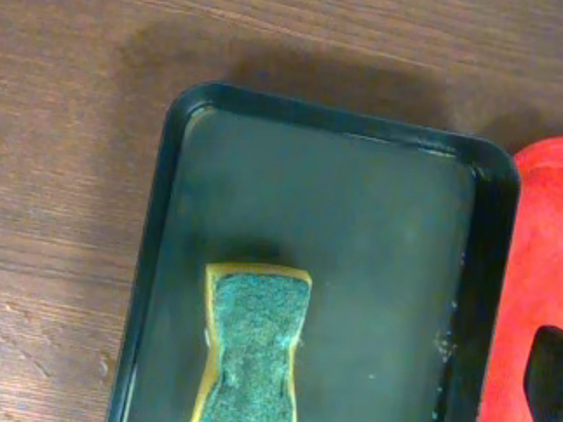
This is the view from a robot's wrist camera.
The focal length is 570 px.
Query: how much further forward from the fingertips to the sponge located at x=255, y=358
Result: 149 millimeters.
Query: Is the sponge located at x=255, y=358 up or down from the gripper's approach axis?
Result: Down.
